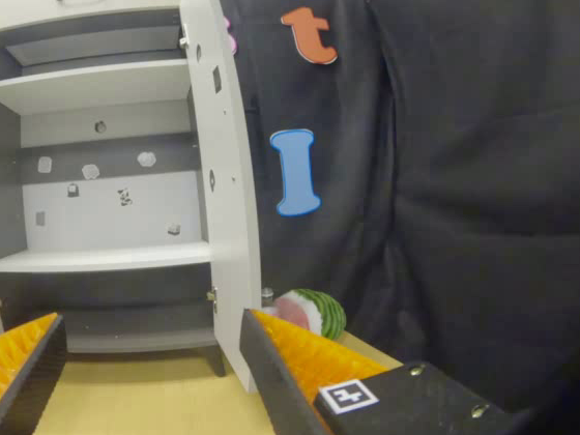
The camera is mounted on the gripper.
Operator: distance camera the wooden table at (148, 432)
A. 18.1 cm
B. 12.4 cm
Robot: A
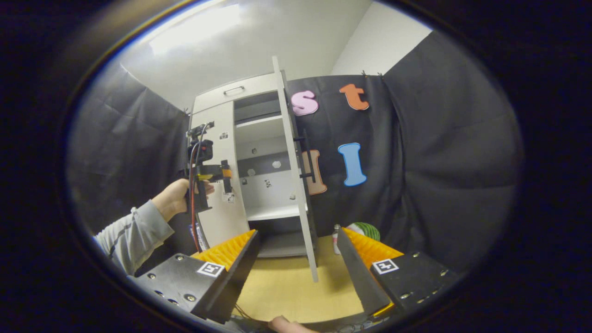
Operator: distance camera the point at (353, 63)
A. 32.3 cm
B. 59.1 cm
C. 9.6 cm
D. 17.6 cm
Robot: B
